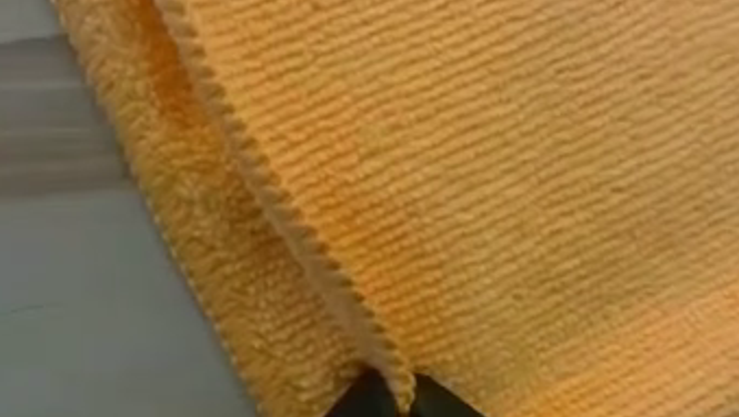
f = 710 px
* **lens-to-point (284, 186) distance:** 0.103 m.
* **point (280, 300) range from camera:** 0.105 m.
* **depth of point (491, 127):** 0.111 m.
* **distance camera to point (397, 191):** 0.107 m.
